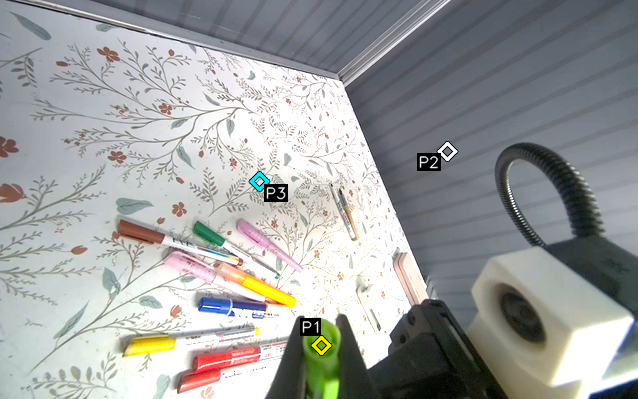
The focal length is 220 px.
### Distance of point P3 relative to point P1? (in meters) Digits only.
0.335

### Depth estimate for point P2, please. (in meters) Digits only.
0.673

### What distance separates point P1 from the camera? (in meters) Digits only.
0.072

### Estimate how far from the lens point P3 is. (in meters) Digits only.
0.382

